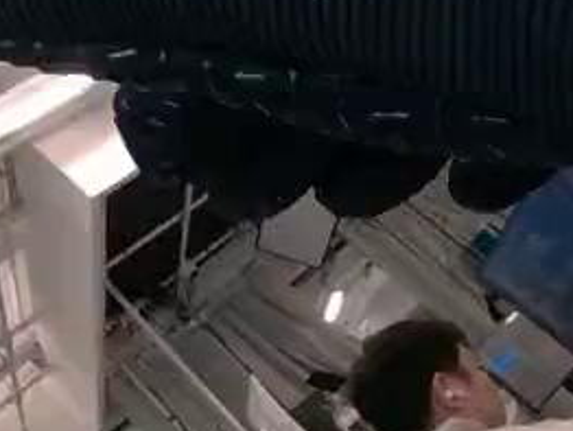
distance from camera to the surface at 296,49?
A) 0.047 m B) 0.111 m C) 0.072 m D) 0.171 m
C
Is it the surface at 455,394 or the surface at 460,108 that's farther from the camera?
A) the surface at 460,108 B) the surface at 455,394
B
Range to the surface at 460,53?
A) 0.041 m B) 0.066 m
B
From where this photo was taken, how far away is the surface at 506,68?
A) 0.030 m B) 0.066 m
B
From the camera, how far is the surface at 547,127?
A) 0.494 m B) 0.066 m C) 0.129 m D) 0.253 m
B
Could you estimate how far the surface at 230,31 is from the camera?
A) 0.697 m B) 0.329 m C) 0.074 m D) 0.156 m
C
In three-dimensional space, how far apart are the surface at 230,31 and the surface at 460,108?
0.020 m
